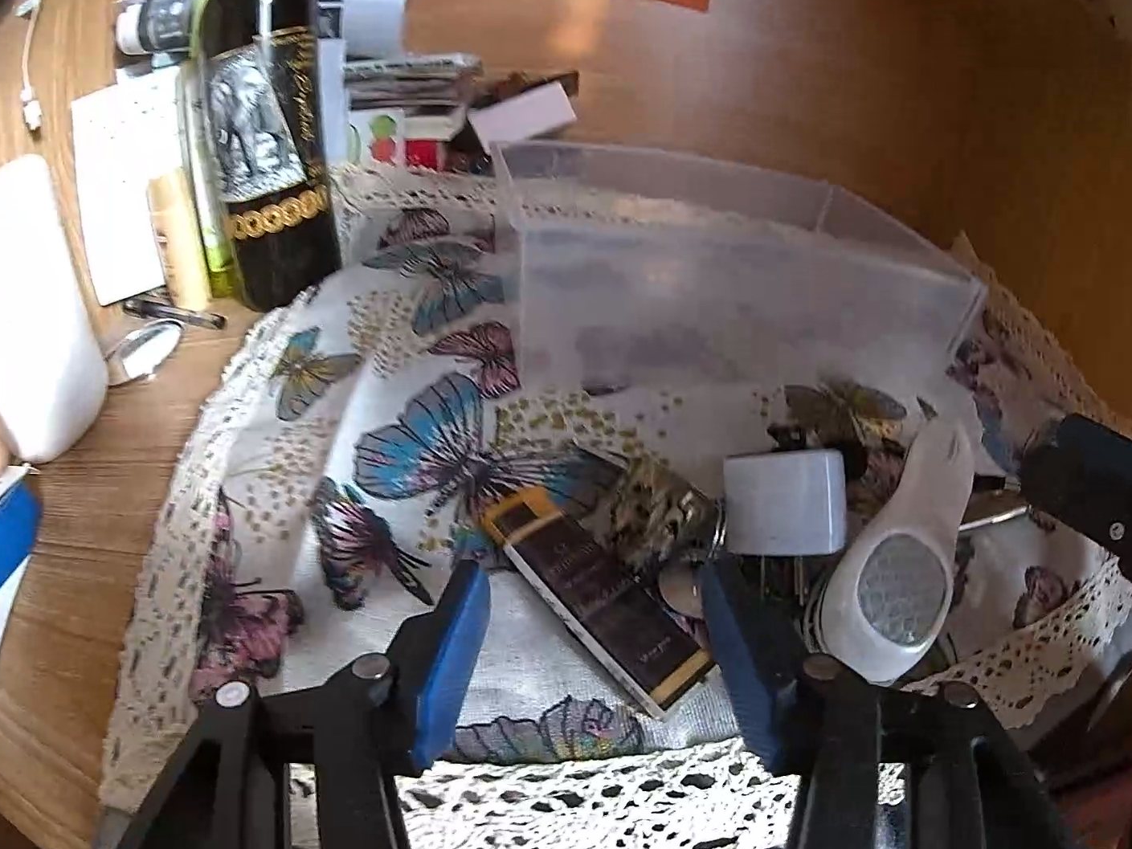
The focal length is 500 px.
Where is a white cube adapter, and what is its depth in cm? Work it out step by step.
Pixel: (785, 503)
Edge pixels: (785, 451), (785, 557)
Size in pixels = 557 - 451 = 106 px
Real size ≈ 3.0 cm
Distance = focal length · real size / size in pixels = 500 · 3.0 / 106 = 14.2 cm
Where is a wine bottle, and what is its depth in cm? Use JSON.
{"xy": [271, 128], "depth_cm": 17.1}
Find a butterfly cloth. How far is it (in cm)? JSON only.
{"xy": [405, 442], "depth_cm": 17.1}
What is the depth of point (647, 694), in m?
0.11
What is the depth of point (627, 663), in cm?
11.7
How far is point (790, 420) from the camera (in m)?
0.21
